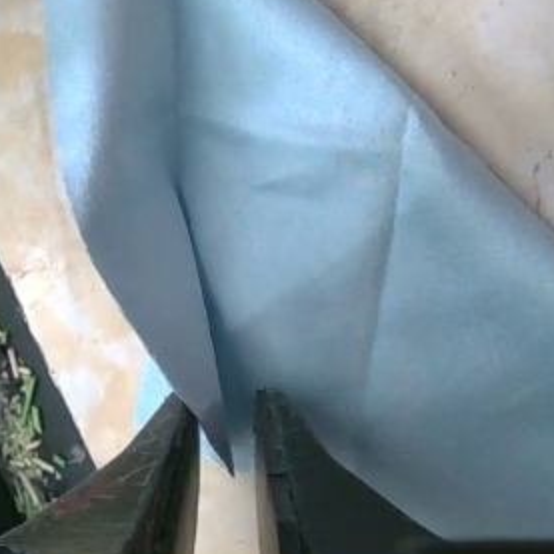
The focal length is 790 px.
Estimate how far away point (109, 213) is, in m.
0.14
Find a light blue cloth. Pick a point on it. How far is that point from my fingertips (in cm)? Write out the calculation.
Where the fingertips would meet: at (230, 407), depth ≈ 14.9 cm
Light blue cloth: at (293, 233), depth ≈ 14.4 cm
Forward = object depth − fingertip depth = 14.4 − 14.9 = -0.5 cm
Right of the fingertips ≈ 1.2 cm
Down from the fingertips ≈ -3.3 cm
Total distance = √(forward² + right² + down²) = √((-0.5)² + 1.2² + (-3.3)²) = 3.5 cm
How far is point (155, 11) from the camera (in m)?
0.14
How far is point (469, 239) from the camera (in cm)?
12.9
